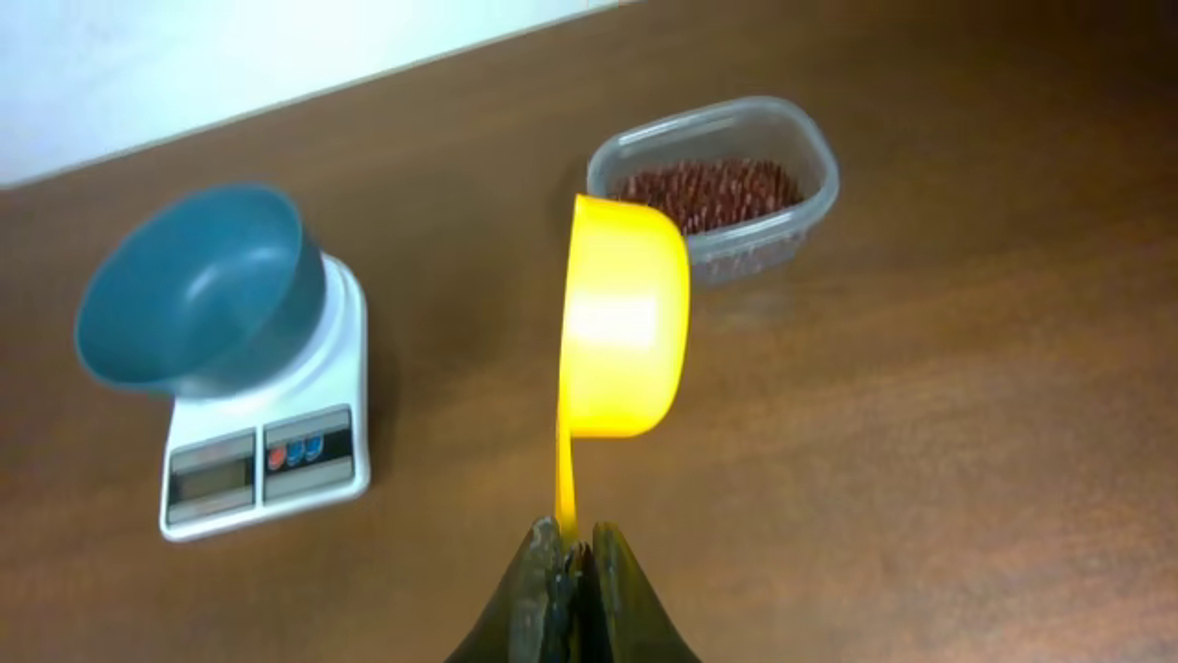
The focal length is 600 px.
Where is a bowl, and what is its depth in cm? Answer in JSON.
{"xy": [203, 302], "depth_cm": 47.5}
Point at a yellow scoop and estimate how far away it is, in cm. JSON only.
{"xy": [628, 286], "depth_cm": 12.5}
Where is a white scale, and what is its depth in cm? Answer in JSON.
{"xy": [267, 444], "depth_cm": 42.5}
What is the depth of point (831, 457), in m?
0.366
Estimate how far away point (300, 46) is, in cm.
62.9
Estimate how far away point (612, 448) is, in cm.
39.6
